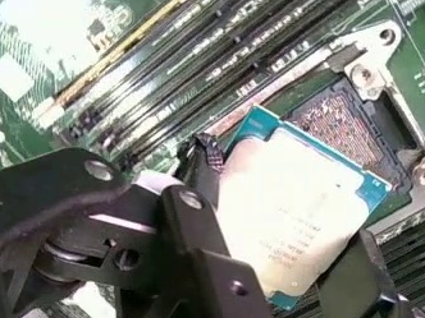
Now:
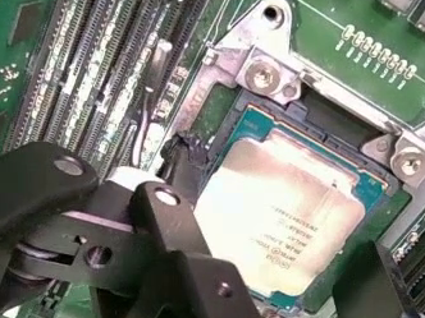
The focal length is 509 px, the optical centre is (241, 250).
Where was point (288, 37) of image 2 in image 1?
[389, 55]
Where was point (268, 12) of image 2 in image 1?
[384, 32]
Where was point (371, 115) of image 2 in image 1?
[418, 132]
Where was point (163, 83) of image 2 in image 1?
[289, 47]
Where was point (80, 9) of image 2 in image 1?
out of view
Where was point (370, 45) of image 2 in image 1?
out of view
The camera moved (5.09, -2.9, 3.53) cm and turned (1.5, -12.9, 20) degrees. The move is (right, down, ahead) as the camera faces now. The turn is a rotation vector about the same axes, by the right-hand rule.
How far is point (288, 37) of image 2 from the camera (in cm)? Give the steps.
Same point in image 1: (389, 55)
Lens distortion: small
Corrected for the turn = (389, 55) rotated by (-1.5, 12.9, -20) degrees = (437, -7)
Disparity in x = 437 - 288 = 149 px
Pixels from centre = 437 - 241 = 196 px
Depth = (focal length · move right - pixels from centre · move ahead) / disparity = (509 · 5.09 - 196 · 3.53) / 149 = (2590.81 - 691.88) / 149 = 1898.93 / 149 = 12.7 cm
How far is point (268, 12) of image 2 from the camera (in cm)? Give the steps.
Same point in image 1: (384, 32)
Lens distortion: small
Corrected for the turn = (384, 32) rotated by (-1.5, 12.9, -20) degrees = (423, -27)
Disparity in x = 423 - 268 = 155 px
Pixels from centre = 423 - 241 = 182 px
Depth = (focal length · move right - pixels from centre · move ahead) / disparity = (509 · 5.09 - 182 · 3.53) / 155 = (2590.81 - 642.46) / 155 = 1948.35 / 155 = 12.6 cm
